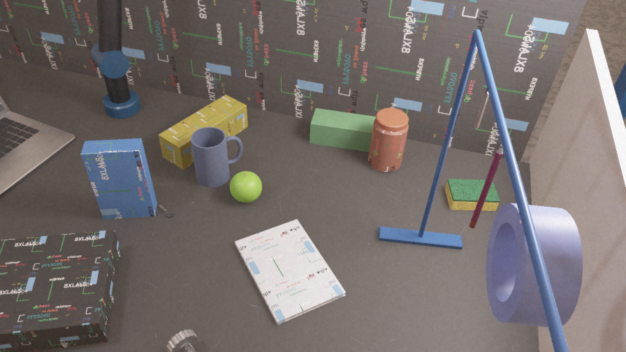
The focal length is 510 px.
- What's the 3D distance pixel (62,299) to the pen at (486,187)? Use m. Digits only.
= 0.66
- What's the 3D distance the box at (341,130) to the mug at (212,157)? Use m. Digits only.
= 0.31
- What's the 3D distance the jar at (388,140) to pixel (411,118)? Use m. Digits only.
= 0.35
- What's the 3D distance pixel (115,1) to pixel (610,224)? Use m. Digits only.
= 1.01
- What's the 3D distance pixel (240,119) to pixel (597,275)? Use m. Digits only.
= 0.81
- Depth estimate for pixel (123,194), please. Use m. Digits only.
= 0.97
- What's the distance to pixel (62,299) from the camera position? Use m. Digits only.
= 0.81
